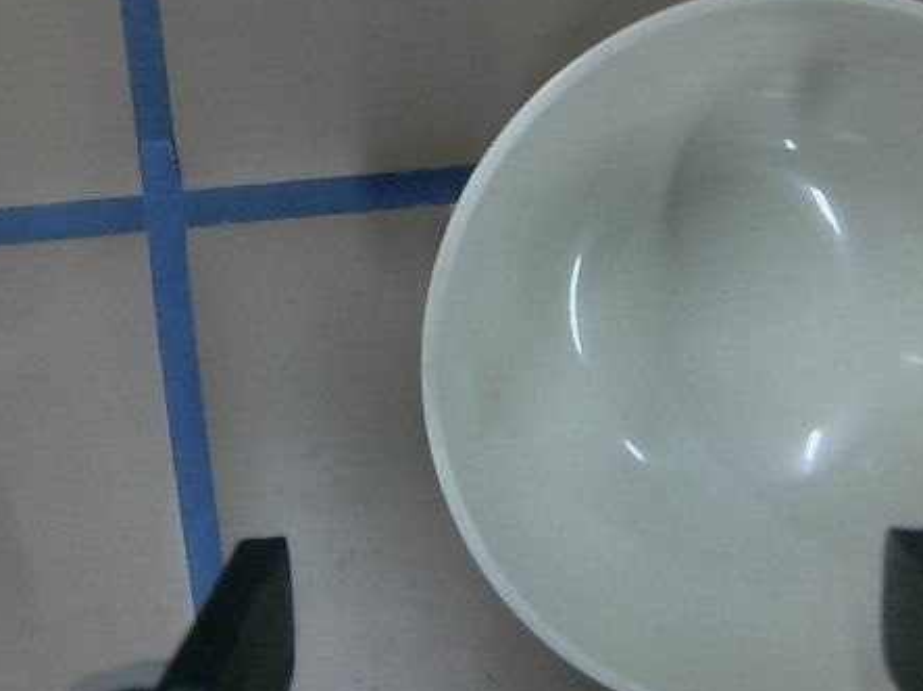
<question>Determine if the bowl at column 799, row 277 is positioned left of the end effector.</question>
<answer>no</answer>
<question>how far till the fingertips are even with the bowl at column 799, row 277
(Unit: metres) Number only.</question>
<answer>0.106</answer>
